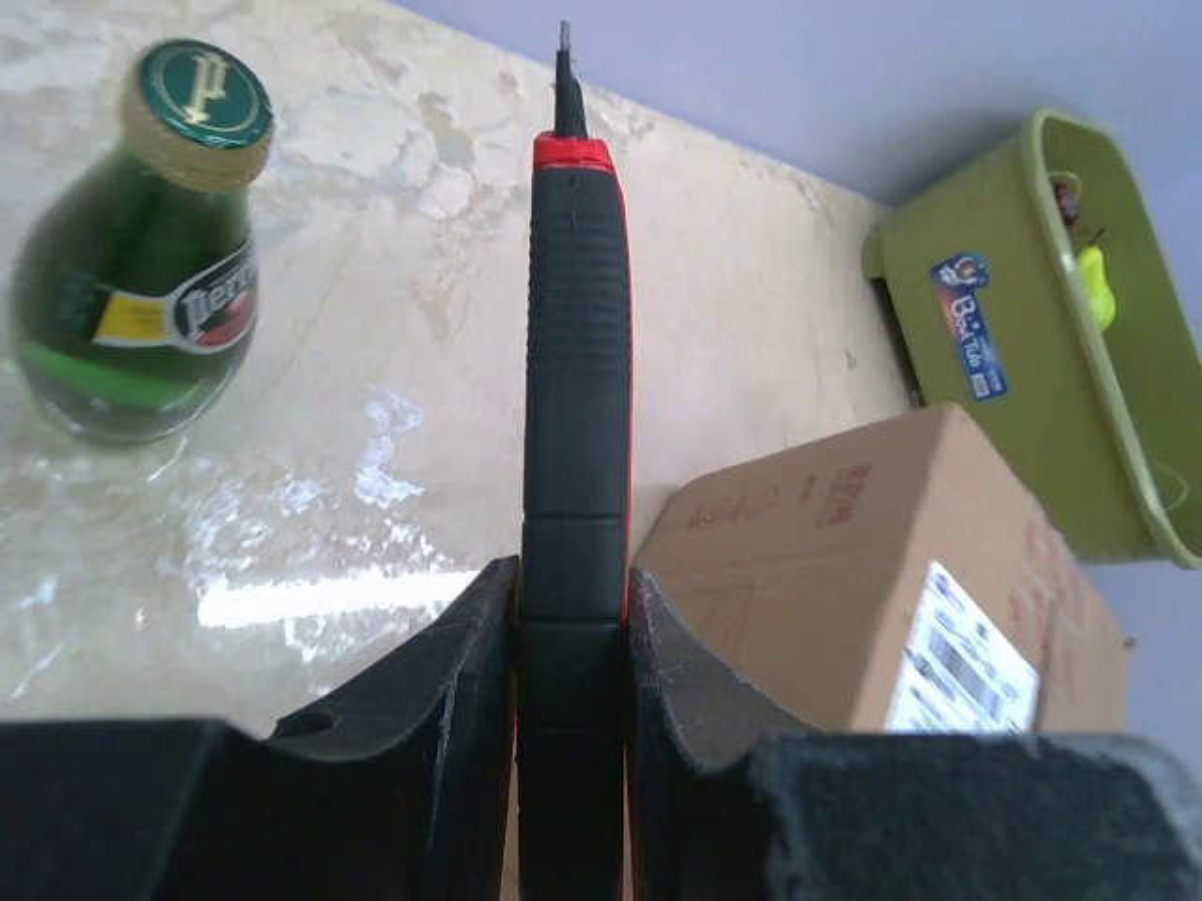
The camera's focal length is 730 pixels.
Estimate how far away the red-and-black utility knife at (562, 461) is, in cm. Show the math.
Real size ≈ 1.7 cm
Opposite edges: (525, 461), (630, 463)
Size in pixels = √((630 − 525)² + (463 − 461)²) = 105 px
Depth = focal length × real size / size in pixels = 730 × 1.7 / 105 = 11.8 cm
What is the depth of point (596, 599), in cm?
11.5
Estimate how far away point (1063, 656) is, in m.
0.321
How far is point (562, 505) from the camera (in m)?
0.115
